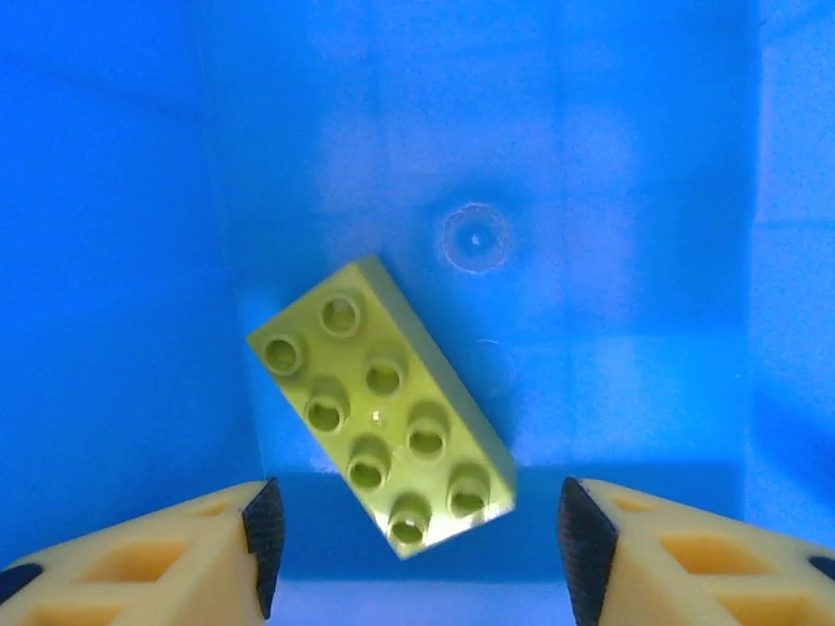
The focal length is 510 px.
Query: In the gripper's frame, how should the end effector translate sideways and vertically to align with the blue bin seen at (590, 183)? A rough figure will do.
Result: 4cm to the right, 5cm up
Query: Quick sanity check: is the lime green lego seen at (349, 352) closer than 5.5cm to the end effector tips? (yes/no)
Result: Yes
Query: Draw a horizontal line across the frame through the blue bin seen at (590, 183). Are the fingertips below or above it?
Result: Below
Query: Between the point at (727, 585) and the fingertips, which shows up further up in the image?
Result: The fingertips
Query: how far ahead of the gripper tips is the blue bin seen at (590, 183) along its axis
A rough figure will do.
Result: About 5cm
